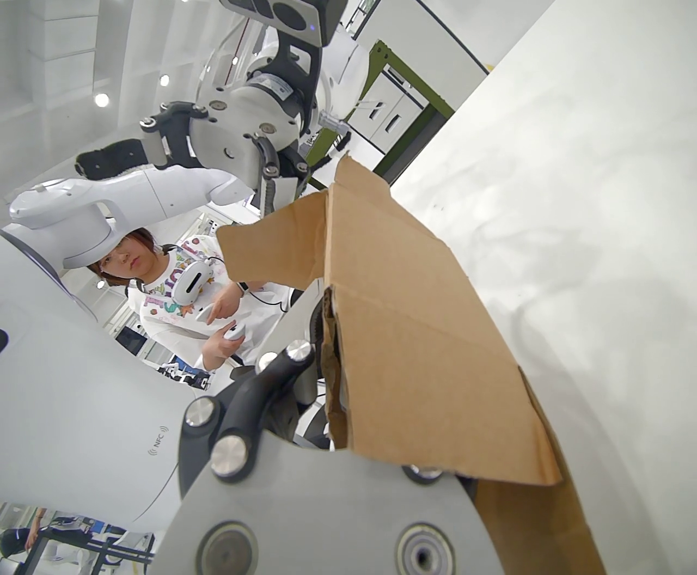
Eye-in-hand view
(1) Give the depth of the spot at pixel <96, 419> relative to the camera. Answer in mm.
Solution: 291
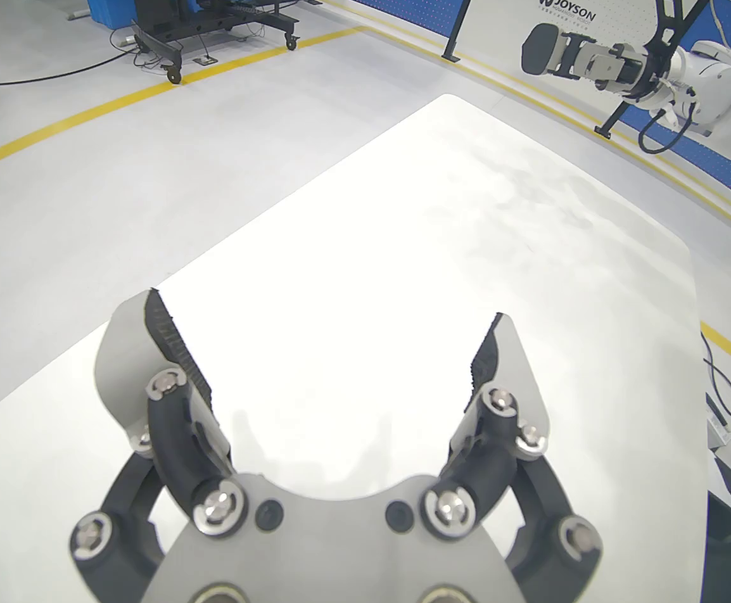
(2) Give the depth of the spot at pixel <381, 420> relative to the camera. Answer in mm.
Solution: 259
